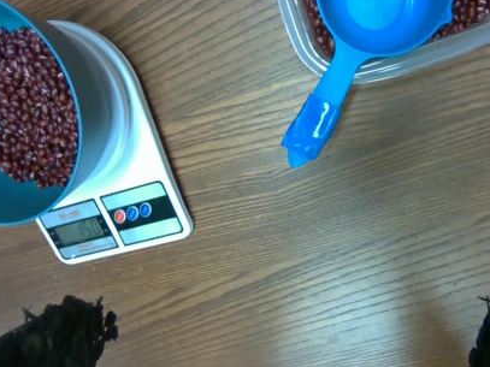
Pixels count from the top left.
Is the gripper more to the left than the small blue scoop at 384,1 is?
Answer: yes
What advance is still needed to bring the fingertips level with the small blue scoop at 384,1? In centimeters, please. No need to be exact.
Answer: 22 cm forward.
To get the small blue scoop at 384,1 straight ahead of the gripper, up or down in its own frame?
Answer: Up.
